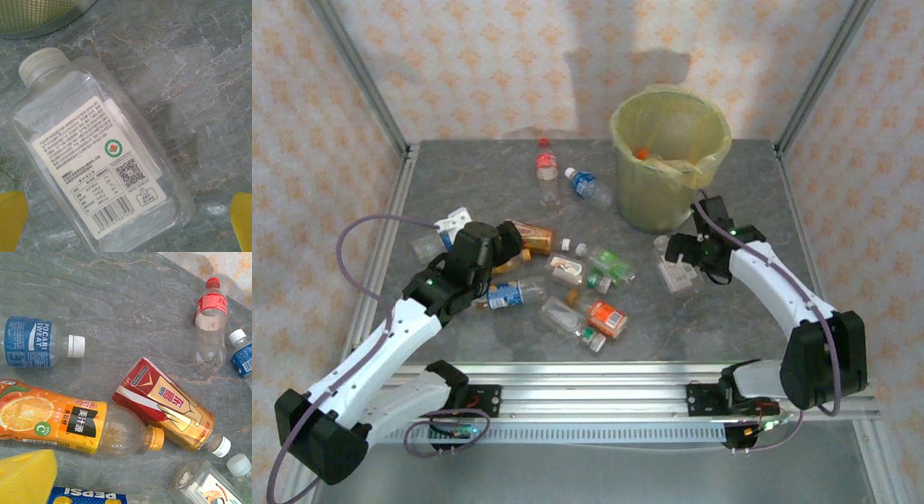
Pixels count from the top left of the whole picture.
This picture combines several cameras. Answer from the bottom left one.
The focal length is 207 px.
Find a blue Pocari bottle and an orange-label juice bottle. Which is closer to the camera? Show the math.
Blue Pocari bottle: at (36, 344), depth ≈ 24.5 cm
Orange-label juice bottle: at (67, 420), depth ≈ 21.9 cm
Depths: 21.9 < 24.5
Answer: orange-label juice bottle
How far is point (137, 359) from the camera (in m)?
0.35
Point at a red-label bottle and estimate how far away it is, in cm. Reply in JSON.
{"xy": [211, 320], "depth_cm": 41.0}
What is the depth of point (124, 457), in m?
0.28
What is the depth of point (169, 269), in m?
0.49
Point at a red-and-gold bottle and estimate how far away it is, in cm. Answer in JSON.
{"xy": [167, 407], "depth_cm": 26.5}
